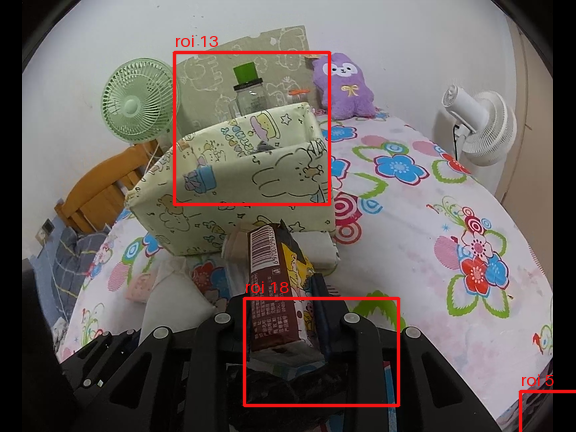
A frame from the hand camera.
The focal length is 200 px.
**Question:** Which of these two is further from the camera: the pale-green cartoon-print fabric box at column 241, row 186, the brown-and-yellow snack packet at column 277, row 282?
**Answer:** The pale-green cartoon-print fabric box

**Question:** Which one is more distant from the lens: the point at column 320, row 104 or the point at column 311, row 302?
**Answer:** The point at column 320, row 104

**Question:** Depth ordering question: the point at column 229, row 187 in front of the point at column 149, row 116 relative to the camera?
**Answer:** Yes

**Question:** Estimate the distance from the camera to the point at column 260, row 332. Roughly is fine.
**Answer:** 7 cm

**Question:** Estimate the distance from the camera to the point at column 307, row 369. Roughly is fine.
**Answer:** 12 cm

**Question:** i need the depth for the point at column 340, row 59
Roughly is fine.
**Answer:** 40 cm

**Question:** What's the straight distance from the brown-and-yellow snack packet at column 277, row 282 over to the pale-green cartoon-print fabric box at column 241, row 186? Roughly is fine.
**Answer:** 9 cm

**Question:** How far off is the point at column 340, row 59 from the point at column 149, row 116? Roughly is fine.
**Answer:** 50 cm

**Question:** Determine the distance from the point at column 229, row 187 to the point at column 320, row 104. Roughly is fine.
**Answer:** 54 cm

